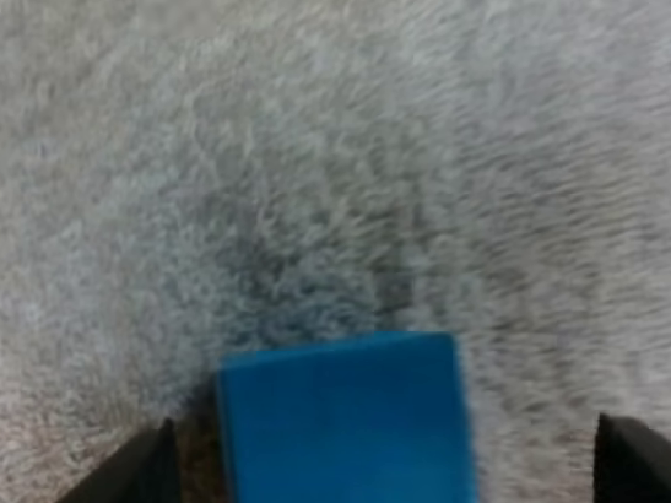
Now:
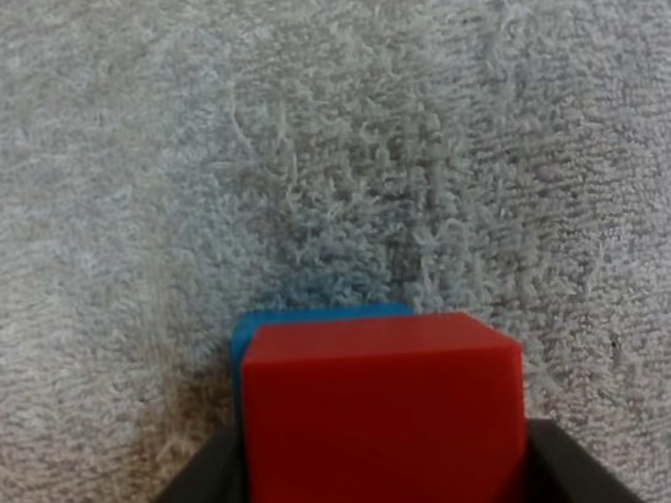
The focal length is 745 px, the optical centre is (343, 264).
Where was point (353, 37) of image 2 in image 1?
[323, 41]
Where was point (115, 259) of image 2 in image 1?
[66, 308]
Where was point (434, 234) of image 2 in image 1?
[426, 254]
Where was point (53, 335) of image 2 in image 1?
out of view
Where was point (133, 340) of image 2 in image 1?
[90, 400]
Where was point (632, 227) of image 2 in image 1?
[640, 232]
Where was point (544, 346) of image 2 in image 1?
[554, 371]
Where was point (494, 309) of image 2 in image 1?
[498, 334]
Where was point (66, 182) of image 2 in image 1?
[6, 224]
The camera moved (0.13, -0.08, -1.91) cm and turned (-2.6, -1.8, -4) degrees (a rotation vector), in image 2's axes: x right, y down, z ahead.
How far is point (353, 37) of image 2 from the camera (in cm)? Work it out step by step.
In image 1: (323, 41)
Lens distortion: small
Without the rotation = (323, 41) rotated by (2.6, 1.8, 4) degrees = (363, 4)
Disparity in y = 4 - 37 = -33 px
Pixels from centre = 4 - 264 = -260 px
Depth = (focal length * move down - pixels from centre * move ahead) / disparity = (745 * (-0.08) - (-260) * (-1.91)) / (-33) = (-59.6 - 496.6) / (-33) = -556.2 / (-33) = 16.9 cm
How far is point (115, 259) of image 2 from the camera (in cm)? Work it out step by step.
In image 1: (66, 308)
Lens distortion: small
Without the rotation = (66, 308) rotated by (2.6, 1.8, 4) degrees = (91, 255)
Disparity in x = 91 - 115 = -24 px
Pixels from centre = 91 - 343 = -252 px
Depth = (focal length * move right - pixels from centre * move ahead) / disparity = (745 * 0.13 - (-252) * (-1.91)) / (-24) = (96.85 - 481.32) / (-24) = -384.47 / (-24) = 16.0 cm
